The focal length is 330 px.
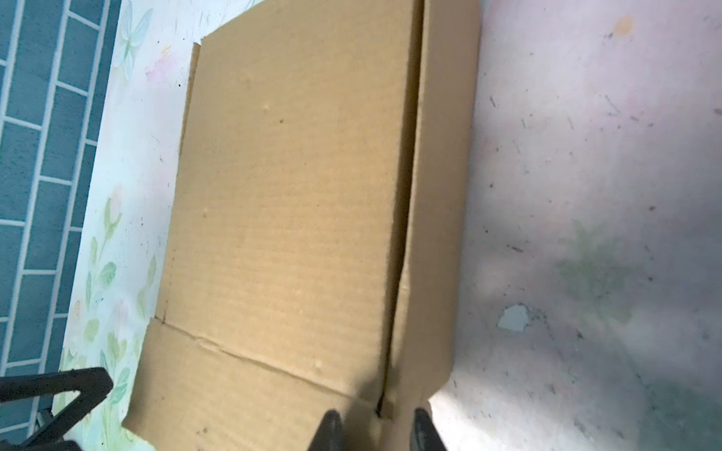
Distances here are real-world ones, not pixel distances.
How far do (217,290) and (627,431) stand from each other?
0.525 ft

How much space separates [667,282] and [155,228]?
0.383 metres

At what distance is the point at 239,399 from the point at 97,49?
1.964 feet

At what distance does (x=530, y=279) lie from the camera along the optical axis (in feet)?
0.413

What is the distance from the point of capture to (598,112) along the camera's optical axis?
0.120 metres

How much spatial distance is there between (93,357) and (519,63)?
509 millimetres

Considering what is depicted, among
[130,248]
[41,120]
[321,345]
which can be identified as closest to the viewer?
[321,345]

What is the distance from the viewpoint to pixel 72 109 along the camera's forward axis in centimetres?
49.5

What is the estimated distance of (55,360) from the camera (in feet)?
1.690

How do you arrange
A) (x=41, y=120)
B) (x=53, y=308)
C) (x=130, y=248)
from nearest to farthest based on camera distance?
(x=130, y=248), (x=41, y=120), (x=53, y=308)

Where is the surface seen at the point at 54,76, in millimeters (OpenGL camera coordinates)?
(-422, 191, -477)

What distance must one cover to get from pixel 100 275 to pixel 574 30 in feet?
1.684

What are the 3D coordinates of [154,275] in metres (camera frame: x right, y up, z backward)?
(-0.200, -0.046, -0.326)

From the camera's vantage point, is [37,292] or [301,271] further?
[37,292]

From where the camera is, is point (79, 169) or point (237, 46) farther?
point (79, 169)

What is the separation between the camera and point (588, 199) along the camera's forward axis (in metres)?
0.118

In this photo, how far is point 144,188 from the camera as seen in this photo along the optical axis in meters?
0.364

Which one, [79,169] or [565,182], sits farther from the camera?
[79,169]

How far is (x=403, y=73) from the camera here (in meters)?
0.105

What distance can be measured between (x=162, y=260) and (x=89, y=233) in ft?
0.754

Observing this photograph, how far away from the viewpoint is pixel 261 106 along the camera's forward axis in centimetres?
14.8

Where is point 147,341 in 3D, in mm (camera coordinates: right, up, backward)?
(-110, -56, -171)

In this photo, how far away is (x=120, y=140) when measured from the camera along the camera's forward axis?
42.3 centimetres
